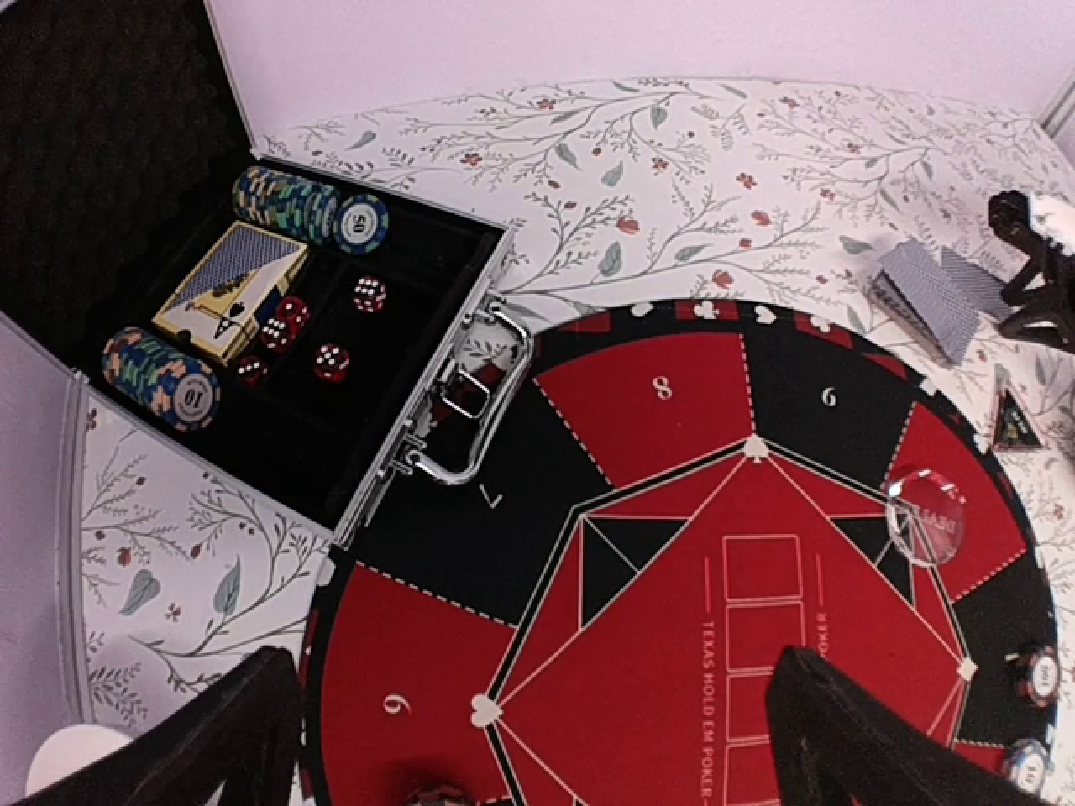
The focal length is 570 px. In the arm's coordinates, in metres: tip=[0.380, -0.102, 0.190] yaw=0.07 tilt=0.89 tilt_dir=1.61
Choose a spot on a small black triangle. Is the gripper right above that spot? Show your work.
Small black triangle: pixel (607, 571)
Going straight down, the gripper lands at: (517, 664)
Offset right in the picture ≈ 0.044 m
Offset up in the picture ≈ 0.046 m
Picture right, in the arm's axes = (cos(yaw), sin(yaw)) = (cos(0.07), sin(0.07)) = (0.998, 0.070)
Picture up, in the arm's axes = (-sin(yaw), cos(yaw)) = (-0.070, 0.998)
Move = offset right × picture right + offset up × picture up = 0.044 × (0.998, 0.070) + 0.046 × (-0.070, 0.998) = (0.041, 0.049) m
New position = tip + move = (0.380, -0.102) + (0.041, 0.049) = (0.421, -0.053) m
Distance to move = √(0.041² + 0.049²) = 0.064 m
Lined up (within 0.02 m)? 0.064 ≥ 0.02, so no
